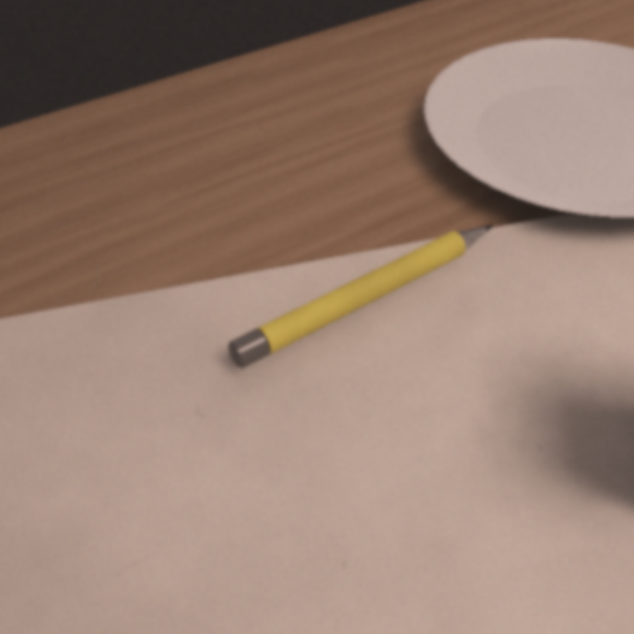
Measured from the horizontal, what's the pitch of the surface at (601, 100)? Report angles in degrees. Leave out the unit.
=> 1
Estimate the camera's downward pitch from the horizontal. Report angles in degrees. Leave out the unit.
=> 47
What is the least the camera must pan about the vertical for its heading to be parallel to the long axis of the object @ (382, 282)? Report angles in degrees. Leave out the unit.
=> 59
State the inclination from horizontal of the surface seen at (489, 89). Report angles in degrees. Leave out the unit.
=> 25
